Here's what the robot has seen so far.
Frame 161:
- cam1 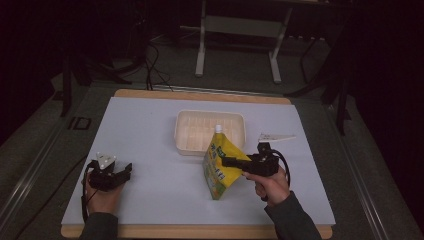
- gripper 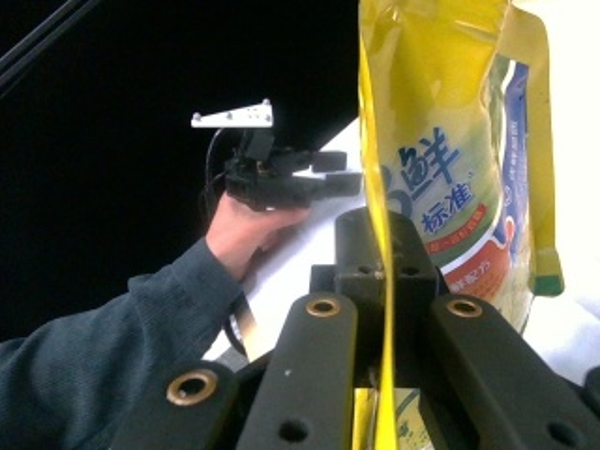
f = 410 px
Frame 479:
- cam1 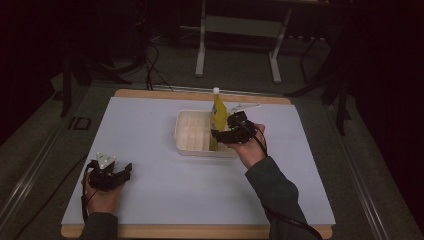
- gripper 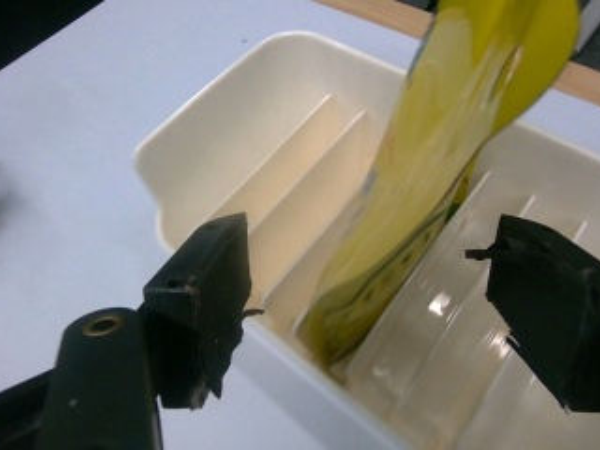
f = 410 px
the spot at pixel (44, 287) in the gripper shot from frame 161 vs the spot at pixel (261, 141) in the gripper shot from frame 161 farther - the spot at pixel (44, 287) in the gripper shot from frame 161
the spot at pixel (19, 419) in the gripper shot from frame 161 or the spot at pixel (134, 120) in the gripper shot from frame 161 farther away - the spot at pixel (134, 120) in the gripper shot from frame 161
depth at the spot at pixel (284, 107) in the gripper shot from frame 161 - 111.8 cm
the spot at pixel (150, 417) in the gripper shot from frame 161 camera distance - 5.3 cm
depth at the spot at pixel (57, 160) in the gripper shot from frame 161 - 103.8 cm
